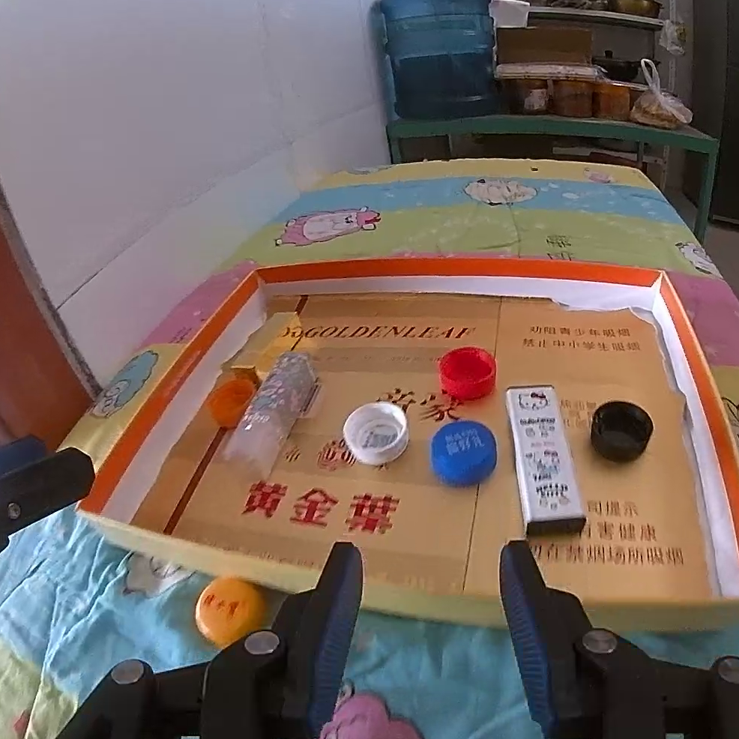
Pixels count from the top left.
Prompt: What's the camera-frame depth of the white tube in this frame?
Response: 7.6 in, roughly.

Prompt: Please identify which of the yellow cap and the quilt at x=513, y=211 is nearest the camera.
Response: Closer: the yellow cap

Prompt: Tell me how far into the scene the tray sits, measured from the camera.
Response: Depth: 6.4 in.

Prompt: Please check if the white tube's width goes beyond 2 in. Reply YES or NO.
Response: NO

